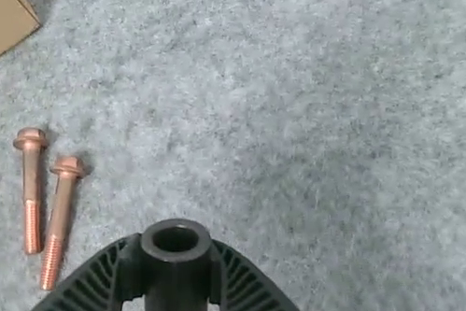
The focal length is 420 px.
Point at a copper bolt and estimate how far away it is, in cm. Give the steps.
Location: (32, 141)
Edges: (30, 128), (30, 253)
Size in the image = 253 - 128 = 125 px
Real size ≈ 7.4 cm
Depth = focal length × real size / size in the image = 420 × 7.4 / 125 = 24.9 cm
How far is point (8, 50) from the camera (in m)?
0.30
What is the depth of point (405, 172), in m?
0.21
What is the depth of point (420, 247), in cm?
20.0
